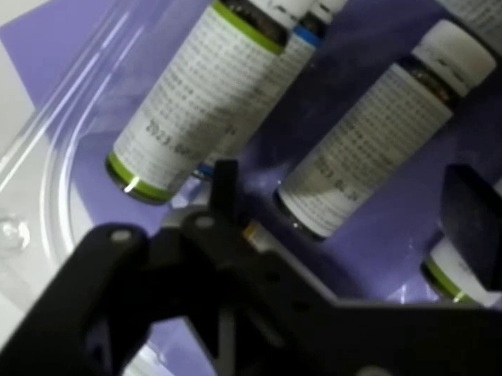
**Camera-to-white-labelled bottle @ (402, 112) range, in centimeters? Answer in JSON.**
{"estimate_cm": 15.0}

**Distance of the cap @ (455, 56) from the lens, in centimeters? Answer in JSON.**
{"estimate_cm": 14.5}

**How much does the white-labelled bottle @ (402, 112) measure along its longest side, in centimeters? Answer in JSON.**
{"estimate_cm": 7.7}

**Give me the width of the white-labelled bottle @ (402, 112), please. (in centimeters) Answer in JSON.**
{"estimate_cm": 2.2}

